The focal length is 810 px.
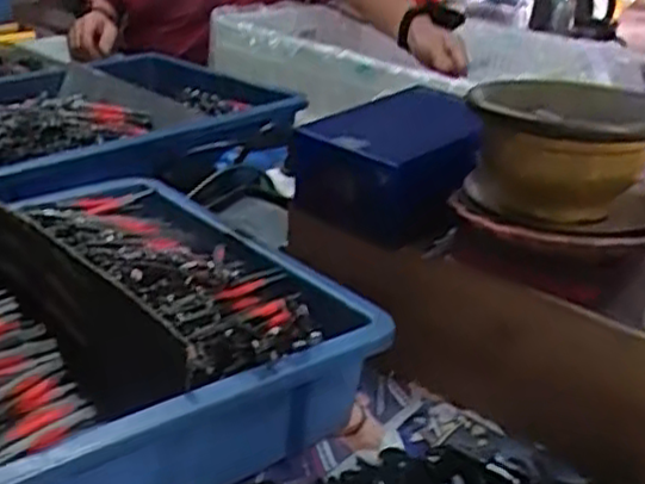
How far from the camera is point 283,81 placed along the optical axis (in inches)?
42.34

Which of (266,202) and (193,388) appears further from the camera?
(266,202)

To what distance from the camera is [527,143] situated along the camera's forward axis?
1.476 ft

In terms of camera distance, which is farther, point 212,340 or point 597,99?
point 597,99

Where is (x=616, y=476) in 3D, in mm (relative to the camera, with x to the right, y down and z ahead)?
(176, 141, 496)

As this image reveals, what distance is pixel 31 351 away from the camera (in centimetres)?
46.6

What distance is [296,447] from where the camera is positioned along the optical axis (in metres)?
0.474

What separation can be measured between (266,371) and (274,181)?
16.15 inches

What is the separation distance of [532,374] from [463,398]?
51 mm

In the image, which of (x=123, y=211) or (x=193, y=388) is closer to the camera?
(x=193, y=388)

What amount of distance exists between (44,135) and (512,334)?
1.806ft

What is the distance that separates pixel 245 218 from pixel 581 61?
58.9 centimetres

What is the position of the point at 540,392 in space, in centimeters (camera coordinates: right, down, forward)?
(13.7, 9.5, 51.8)

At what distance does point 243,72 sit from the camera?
1093 mm

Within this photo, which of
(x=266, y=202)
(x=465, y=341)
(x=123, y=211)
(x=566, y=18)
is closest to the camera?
(x=465, y=341)

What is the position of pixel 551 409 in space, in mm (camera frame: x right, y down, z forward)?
(143, 105, 517)

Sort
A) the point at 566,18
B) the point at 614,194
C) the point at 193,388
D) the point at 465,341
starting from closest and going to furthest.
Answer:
1. the point at 193,388
2. the point at 614,194
3. the point at 465,341
4. the point at 566,18

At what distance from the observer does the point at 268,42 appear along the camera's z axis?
3.663 ft

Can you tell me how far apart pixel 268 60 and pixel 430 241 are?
2.145 feet

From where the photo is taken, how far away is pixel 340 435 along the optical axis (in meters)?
0.499

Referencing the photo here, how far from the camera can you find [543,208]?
1.634ft

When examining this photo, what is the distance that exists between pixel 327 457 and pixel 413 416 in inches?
2.69

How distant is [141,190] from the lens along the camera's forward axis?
64.6cm
